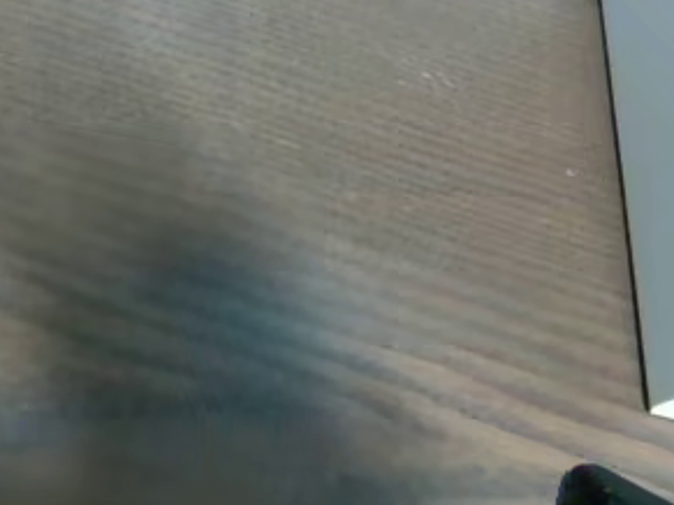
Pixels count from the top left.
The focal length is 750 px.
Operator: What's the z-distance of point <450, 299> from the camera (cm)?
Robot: About 22.4 cm from the camera.
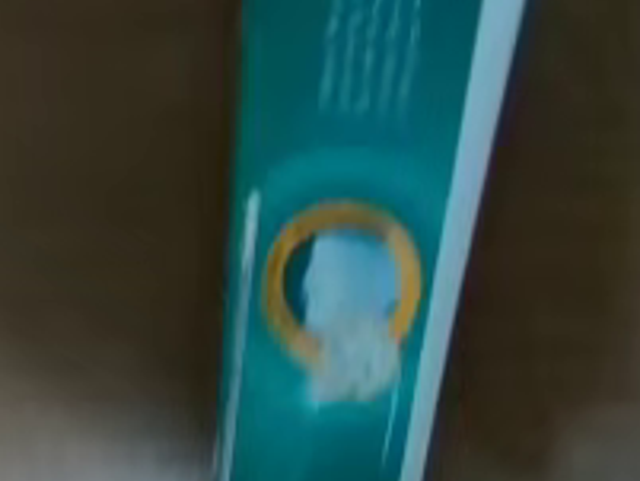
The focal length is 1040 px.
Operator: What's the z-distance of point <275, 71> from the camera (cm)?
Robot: About 9.3 cm from the camera.
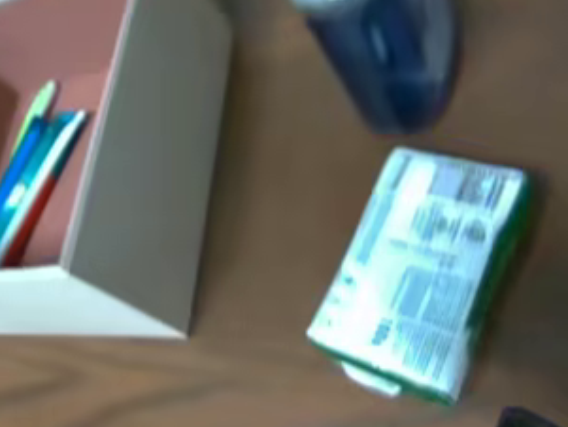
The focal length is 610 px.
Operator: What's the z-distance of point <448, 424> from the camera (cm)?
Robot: About 23.7 cm from the camera.
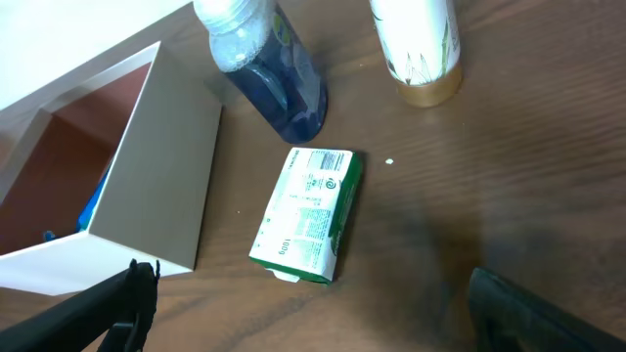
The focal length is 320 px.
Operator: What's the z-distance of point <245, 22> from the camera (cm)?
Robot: About 20.4 cm from the camera.
